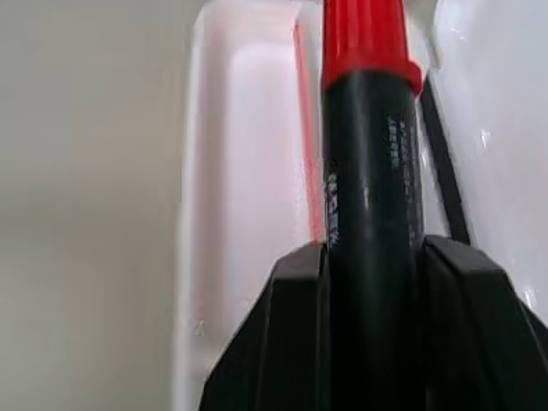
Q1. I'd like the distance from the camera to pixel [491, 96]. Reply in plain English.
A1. Pixel [491, 96] appears at a camera distance of 20.4 cm.

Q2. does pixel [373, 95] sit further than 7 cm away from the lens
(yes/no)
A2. yes

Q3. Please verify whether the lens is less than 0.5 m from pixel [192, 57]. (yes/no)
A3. yes

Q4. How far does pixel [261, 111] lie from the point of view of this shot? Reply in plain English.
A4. In this image, the depth of pixel [261, 111] is roughly 21.8 cm.

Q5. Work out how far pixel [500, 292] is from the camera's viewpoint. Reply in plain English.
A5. Pixel [500, 292] has a depth from the camera of 6.9 cm.

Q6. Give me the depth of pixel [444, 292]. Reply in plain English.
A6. The range from the camera to pixel [444, 292] is 7.4 cm.

